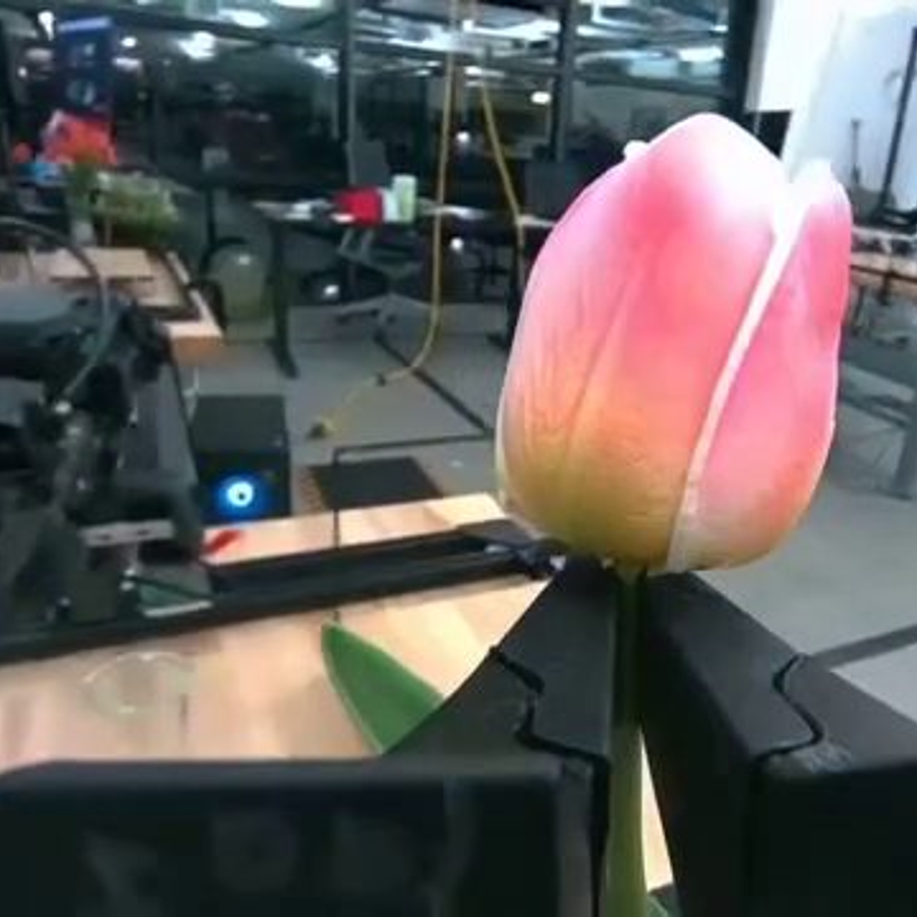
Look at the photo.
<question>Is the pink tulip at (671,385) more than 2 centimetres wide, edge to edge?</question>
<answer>Yes.</answer>
